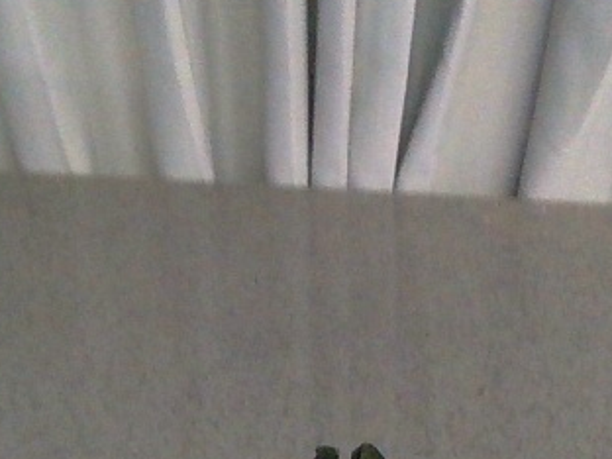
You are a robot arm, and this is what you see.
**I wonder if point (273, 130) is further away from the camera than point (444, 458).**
Yes

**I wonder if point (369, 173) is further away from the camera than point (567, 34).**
Yes

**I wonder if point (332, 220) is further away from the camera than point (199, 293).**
Yes

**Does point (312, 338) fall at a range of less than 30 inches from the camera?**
Yes

